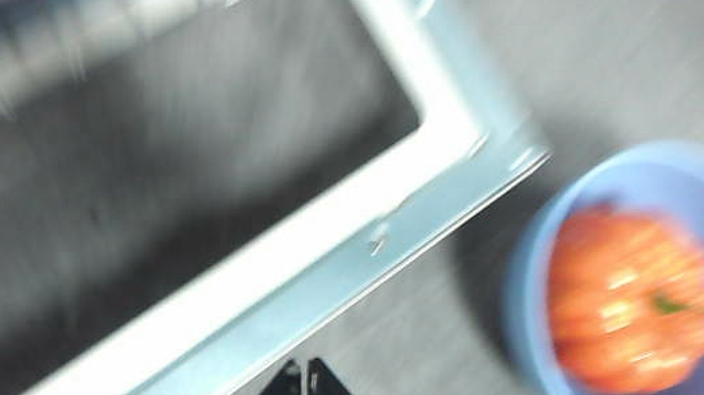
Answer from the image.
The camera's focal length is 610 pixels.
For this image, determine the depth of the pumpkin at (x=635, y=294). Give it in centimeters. The pumpkin at (x=635, y=294) sits 25.7 cm from the camera.
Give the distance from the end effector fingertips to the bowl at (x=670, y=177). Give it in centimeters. From the end effector fingertips to the bowl at (x=670, y=177) it is 23.6 cm.
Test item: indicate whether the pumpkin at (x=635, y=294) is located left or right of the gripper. The lateral correction needed for the pumpkin at (x=635, y=294) is to the right.
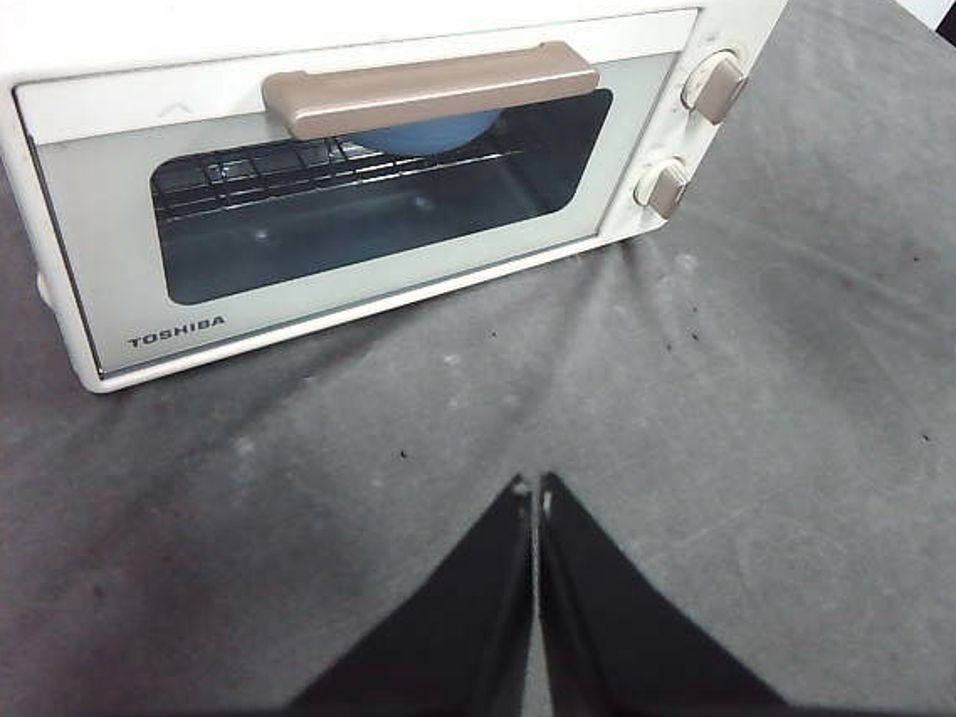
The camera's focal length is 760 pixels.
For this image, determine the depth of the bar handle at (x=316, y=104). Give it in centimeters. The bar handle at (x=316, y=104) sits 26.6 cm from the camera.
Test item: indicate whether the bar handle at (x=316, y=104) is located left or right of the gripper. The lateral correction needed for the bar handle at (x=316, y=104) is to the left.
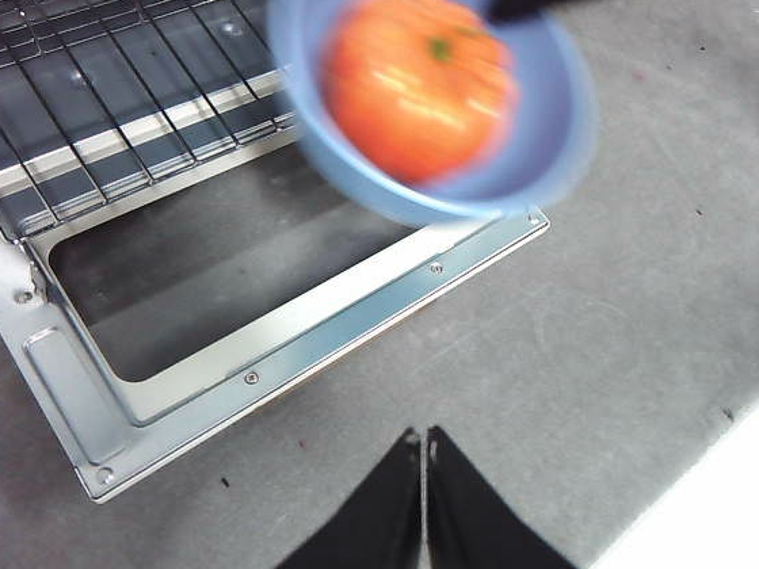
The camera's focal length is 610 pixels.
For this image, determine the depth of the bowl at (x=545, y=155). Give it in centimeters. The bowl at (x=545, y=155) sits 27.5 cm from the camera.
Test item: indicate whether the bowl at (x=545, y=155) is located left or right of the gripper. The lateral correction needed for the bowl at (x=545, y=155) is to the right.
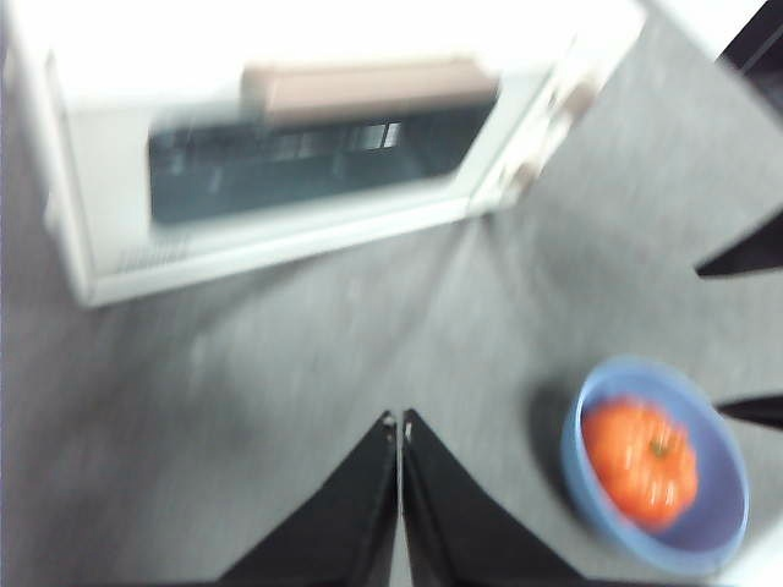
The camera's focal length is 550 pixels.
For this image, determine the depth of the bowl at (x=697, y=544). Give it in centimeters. The bowl at (x=697, y=544) sits 37.9 cm from the camera.
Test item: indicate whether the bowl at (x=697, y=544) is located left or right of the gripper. The lateral correction needed for the bowl at (x=697, y=544) is to the right.
